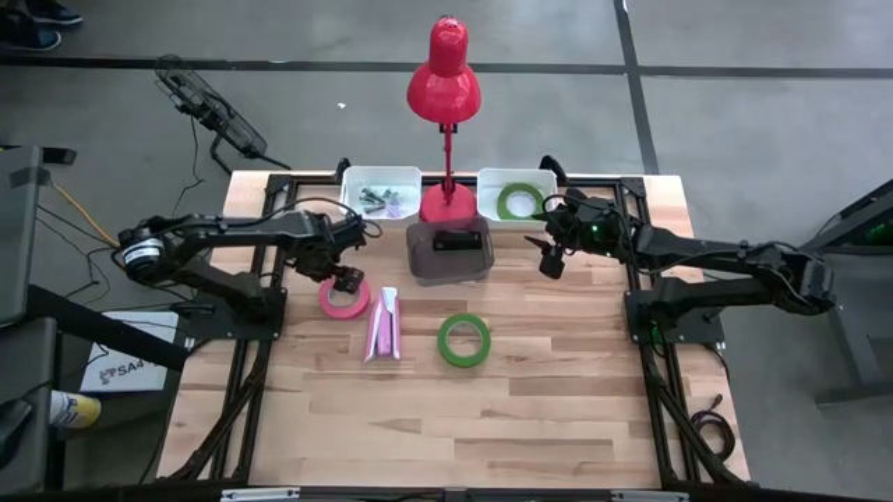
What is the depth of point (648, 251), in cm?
78.3
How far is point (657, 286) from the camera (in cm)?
92.6
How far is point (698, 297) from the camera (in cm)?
84.8
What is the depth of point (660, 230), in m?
0.796
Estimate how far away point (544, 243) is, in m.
0.913
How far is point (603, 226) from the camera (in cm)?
78.6
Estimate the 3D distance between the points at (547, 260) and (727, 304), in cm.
33.5
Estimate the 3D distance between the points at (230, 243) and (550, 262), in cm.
58.8
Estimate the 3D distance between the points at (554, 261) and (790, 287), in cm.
37.9
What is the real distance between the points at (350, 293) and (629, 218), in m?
0.582
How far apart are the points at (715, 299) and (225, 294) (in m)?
0.931
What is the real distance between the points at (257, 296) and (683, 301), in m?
0.856
